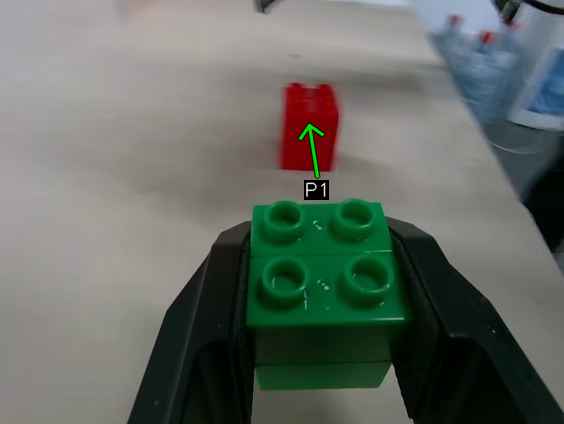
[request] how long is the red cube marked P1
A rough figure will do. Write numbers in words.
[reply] five centimetres
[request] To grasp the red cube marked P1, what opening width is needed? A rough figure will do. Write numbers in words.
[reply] three centimetres
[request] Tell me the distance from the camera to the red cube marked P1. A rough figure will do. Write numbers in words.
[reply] nineteen centimetres
